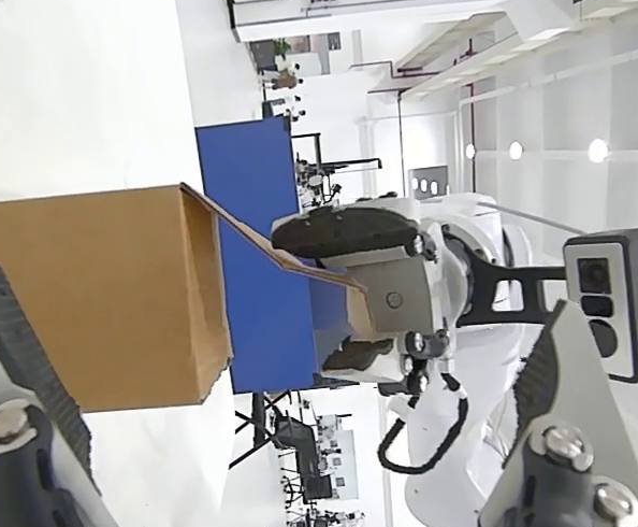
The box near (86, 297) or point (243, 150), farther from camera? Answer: point (243, 150)
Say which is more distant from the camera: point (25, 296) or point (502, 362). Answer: point (502, 362)
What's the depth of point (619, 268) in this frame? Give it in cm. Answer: 22.5
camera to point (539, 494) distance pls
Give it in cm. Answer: 7.9
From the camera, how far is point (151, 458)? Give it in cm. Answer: 35.2
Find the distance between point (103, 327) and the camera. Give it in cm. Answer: 18.2
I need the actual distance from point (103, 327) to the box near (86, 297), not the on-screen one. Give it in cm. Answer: 1.3
